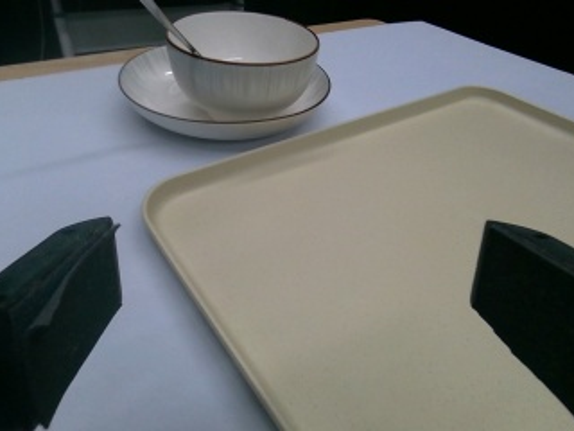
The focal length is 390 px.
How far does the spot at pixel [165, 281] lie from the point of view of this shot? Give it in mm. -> 205 millimetres
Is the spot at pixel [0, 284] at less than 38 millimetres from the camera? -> no
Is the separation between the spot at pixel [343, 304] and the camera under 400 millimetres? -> yes
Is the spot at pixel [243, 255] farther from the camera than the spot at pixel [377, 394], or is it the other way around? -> the spot at pixel [243, 255]
